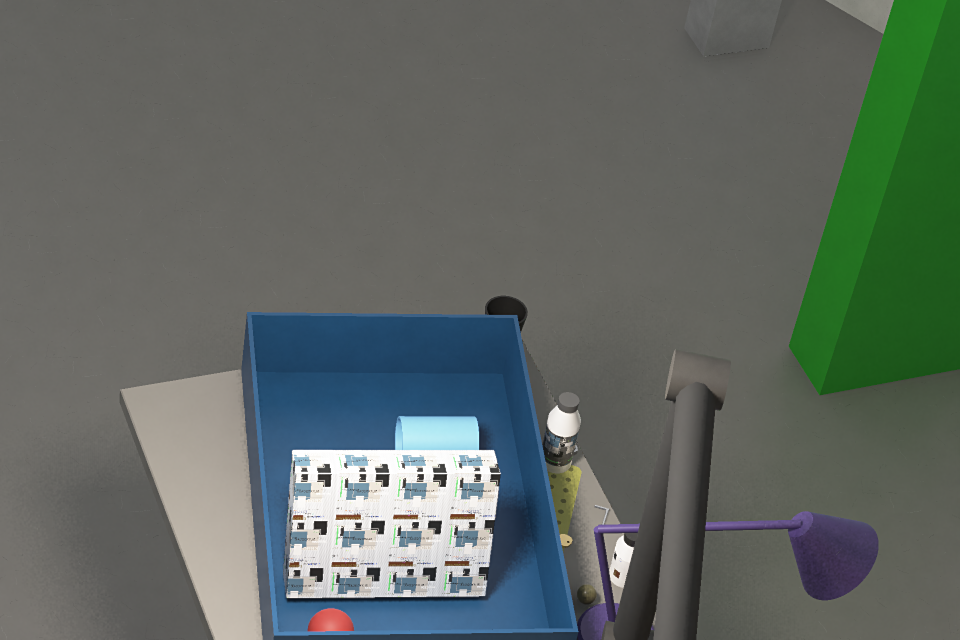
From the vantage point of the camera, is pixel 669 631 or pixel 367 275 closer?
pixel 669 631

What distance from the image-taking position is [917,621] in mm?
4573

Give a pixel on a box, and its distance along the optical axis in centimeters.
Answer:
(390,523), 337.3 centimeters

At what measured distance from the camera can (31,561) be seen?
173.11 inches

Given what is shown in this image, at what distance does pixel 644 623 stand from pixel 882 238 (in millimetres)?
1667

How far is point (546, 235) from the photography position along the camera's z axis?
17.087 feet

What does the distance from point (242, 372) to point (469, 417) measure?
13.85 inches

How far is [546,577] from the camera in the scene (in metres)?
3.471

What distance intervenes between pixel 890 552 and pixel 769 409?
40.1 cm

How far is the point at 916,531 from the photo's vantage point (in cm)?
473.6

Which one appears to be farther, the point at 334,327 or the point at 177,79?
the point at 177,79

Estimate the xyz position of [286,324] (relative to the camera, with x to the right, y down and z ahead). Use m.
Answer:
(-0.282, 0.007, 3.672)

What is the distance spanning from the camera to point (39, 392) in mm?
4693

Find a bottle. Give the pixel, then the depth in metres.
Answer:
(561,433), 3.612 metres

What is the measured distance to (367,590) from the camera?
134.81 inches

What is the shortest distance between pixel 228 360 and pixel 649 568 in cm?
182.6

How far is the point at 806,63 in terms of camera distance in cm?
576.4

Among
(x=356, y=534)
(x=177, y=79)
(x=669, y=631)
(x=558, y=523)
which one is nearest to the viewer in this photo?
(x=669, y=631)

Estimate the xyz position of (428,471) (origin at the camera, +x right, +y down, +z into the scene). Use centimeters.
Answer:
(-6.8, 20.1, 334.7)
